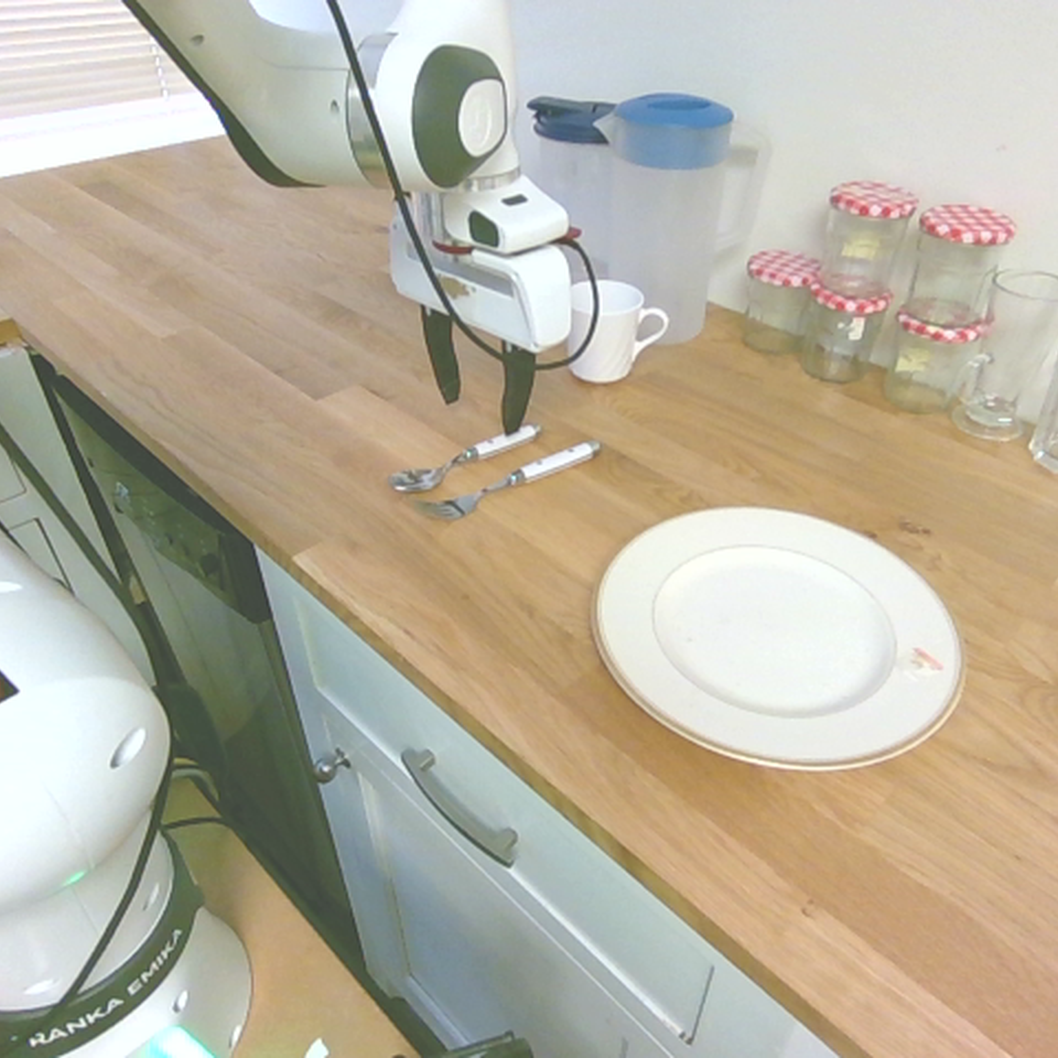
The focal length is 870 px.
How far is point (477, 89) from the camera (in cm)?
55.2
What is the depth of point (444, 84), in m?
0.531
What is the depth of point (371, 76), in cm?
53.2
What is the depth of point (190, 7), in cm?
46.6
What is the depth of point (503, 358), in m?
0.726
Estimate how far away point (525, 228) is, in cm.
63.5
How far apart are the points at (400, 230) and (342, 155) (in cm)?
18.5
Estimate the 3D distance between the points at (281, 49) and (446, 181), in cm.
13.0
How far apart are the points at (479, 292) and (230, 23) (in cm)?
25.6
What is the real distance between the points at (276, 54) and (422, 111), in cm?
10.8
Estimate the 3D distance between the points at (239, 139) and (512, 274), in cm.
20.4
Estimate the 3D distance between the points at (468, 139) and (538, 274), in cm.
11.9
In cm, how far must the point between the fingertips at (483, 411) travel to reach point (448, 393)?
4.2
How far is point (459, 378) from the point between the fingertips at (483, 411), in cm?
4.4
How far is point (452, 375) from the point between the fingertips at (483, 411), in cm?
4.6
